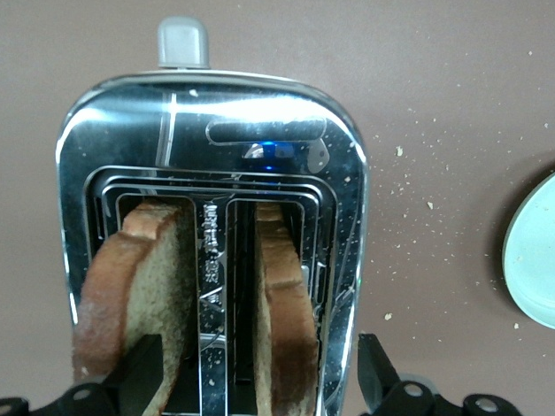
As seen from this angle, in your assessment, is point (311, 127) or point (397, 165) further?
point (397, 165)

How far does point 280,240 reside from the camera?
160 millimetres

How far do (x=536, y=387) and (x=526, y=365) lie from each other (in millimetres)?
36

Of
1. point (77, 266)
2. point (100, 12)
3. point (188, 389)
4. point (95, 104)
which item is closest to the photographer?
point (95, 104)

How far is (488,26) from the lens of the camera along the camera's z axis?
305 mm

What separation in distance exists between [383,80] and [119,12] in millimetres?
244

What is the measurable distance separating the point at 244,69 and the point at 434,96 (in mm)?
179

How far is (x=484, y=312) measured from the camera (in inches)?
15.13

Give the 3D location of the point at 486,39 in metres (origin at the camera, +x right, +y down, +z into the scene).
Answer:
(0.190, -0.153, 0.308)

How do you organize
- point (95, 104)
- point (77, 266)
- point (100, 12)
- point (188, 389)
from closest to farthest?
point (95, 104), point (77, 266), point (188, 389), point (100, 12)

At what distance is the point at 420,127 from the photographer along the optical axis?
0.329 m

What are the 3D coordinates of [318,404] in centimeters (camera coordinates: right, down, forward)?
(2.3, 11.3, 19.3)

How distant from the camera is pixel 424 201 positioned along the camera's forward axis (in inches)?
13.74

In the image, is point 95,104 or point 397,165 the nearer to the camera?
point 95,104

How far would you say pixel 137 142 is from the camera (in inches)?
5.99

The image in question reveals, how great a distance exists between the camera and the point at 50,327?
388 millimetres

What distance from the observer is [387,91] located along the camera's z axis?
1.051 feet

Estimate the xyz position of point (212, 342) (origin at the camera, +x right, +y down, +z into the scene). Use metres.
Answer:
(-0.035, 0.073, 0.184)

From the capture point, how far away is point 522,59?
312mm

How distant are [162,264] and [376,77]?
0.262 meters

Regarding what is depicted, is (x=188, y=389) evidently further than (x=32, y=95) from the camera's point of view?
No

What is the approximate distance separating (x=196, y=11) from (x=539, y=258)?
422 millimetres
